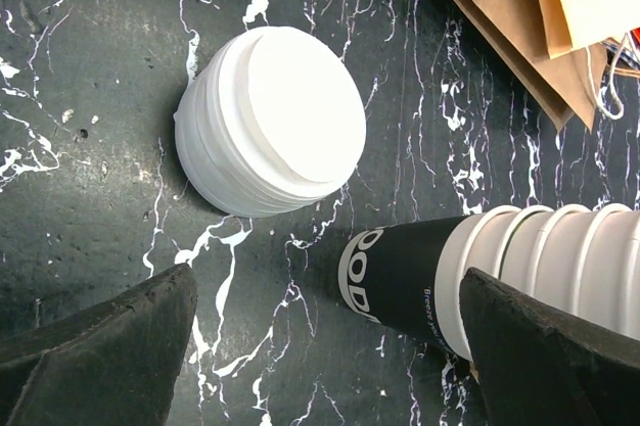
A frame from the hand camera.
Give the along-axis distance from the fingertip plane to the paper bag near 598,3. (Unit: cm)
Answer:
28.1 cm ahead.
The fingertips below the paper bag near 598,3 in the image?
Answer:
Yes.
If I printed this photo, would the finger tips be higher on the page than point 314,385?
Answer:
Yes.
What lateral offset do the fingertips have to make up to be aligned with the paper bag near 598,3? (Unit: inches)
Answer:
My estimate is 8.6 in to the right.
